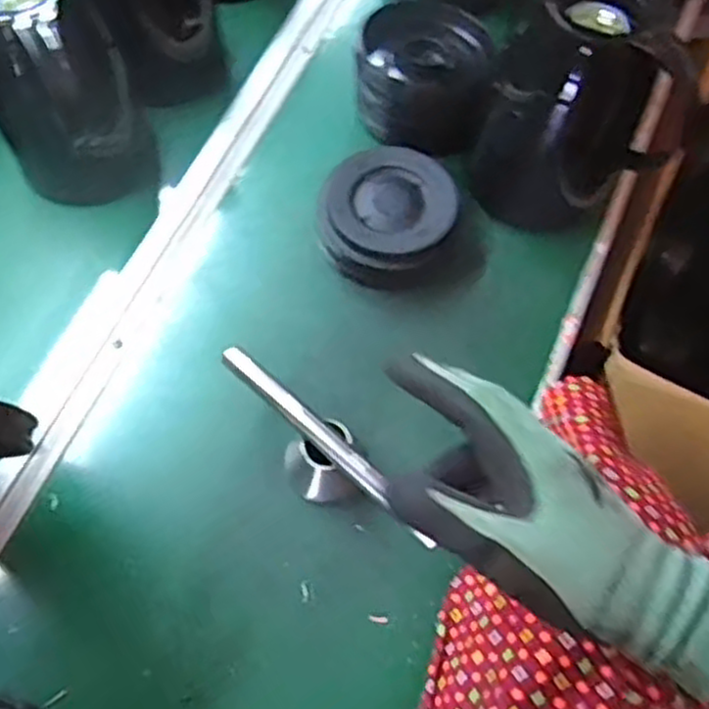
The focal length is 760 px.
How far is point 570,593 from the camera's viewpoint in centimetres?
33.1

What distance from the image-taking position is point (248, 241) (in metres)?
0.687

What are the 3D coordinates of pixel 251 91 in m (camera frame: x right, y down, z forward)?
(-0.109, -0.270, 0.764)

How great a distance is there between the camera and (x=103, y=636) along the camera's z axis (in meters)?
0.541

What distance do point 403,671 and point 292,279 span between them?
33.1 cm

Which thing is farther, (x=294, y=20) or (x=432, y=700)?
(x=294, y=20)

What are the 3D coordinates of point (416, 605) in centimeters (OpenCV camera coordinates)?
(4.2, 18.1, 55.9)

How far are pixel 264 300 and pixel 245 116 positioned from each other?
212 millimetres

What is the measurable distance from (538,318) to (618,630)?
37.1cm

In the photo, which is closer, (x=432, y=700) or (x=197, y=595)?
(x=432, y=700)

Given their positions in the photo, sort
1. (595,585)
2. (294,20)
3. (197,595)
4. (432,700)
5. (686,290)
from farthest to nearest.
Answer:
(686,290) > (294,20) > (197,595) > (432,700) > (595,585)

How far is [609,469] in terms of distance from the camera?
504mm

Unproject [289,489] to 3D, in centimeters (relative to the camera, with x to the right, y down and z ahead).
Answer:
(-5.4, 10.5, 59.3)

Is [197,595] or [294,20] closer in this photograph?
[197,595]

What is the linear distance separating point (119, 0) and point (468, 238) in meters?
0.382

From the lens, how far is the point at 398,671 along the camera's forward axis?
0.544 m

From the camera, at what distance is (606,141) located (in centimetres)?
62.8

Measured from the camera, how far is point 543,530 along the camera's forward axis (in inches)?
13.37

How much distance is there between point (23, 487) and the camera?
0.579 meters

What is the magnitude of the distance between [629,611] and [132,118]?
567 millimetres

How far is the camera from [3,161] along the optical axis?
0.707 m

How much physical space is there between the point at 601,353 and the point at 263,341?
29.8 centimetres

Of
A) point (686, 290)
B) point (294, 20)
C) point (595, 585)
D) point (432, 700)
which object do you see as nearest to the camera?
point (595, 585)
